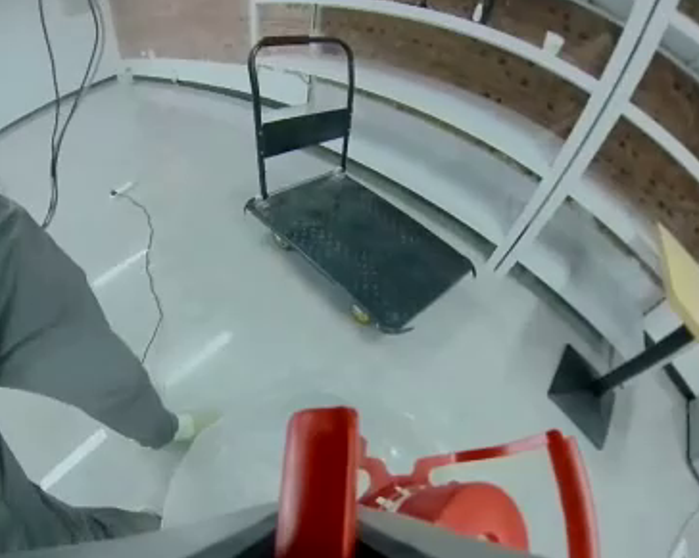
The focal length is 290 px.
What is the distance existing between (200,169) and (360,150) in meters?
1.05

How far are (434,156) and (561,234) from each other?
38.11 inches

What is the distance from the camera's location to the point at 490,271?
1.61 meters

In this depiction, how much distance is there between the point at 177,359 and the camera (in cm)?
93.6

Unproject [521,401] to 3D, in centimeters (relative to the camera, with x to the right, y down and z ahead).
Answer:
(75.4, 48.1, 109.2)

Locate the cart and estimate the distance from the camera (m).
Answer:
[360,244], 1.232 m

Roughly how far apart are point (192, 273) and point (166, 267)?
15.2 cm

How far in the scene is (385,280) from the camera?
111.6 centimetres

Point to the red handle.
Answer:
(315, 501)

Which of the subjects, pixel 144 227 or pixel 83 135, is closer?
pixel 144 227

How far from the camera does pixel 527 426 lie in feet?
3.35

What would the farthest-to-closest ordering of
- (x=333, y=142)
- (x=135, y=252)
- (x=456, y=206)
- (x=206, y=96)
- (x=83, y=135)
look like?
(x=206, y=96)
(x=83, y=135)
(x=333, y=142)
(x=456, y=206)
(x=135, y=252)

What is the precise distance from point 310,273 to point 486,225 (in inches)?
39.36

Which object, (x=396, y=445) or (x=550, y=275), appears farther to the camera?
(x=550, y=275)

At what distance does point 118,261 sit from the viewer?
121.4 centimetres

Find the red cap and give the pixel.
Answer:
[479, 520]

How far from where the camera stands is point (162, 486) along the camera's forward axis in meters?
0.65

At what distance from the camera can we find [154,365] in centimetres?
90.3

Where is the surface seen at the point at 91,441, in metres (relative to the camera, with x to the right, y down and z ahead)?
(-0.915, 0.527, 0.666)

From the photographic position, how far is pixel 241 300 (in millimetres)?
1166
